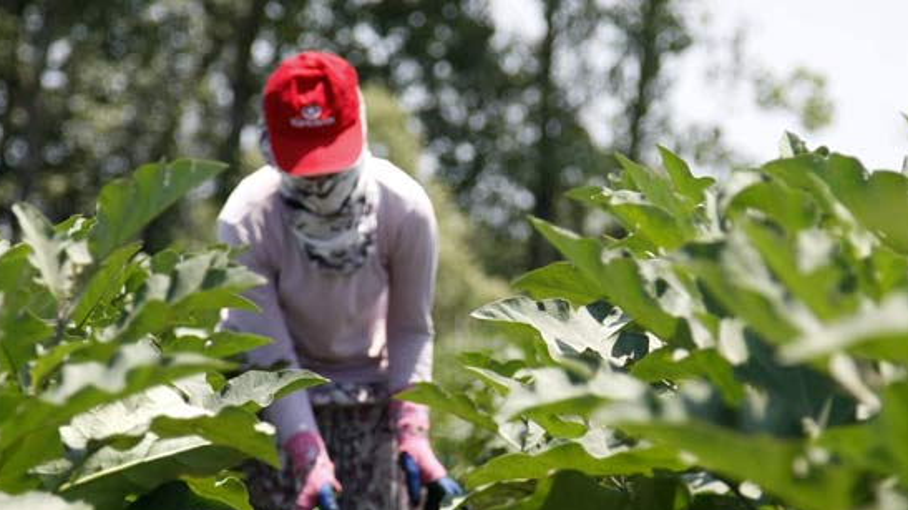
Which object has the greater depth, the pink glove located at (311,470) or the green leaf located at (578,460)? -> pink glove
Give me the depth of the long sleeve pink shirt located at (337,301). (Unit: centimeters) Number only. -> 447.0
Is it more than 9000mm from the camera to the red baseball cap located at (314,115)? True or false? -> false
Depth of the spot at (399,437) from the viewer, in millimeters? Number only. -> 4508
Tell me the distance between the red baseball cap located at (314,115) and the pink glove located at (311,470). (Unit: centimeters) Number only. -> 73.3
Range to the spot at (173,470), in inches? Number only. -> 107.9
